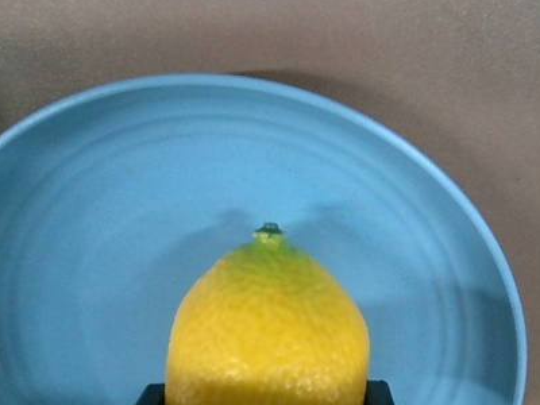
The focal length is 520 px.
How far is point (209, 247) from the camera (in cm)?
17.4
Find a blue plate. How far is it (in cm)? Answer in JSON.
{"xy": [69, 278], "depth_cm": 17.8}
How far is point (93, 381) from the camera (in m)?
0.192
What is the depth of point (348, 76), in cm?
16.2
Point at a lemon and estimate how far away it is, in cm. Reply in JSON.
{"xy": [267, 373], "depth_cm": 13.2}
